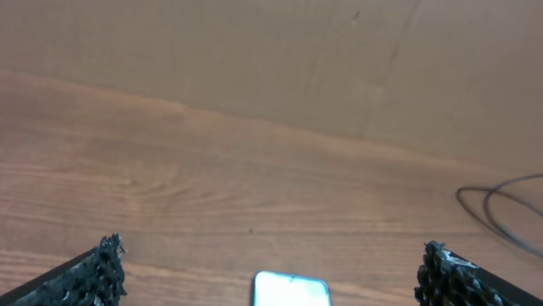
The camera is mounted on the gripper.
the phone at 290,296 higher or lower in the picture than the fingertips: Lower.
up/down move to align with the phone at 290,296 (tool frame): Down: 19.5 centimetres.
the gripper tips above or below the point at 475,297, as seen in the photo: Above.
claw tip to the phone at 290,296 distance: 24.3 centimetres.
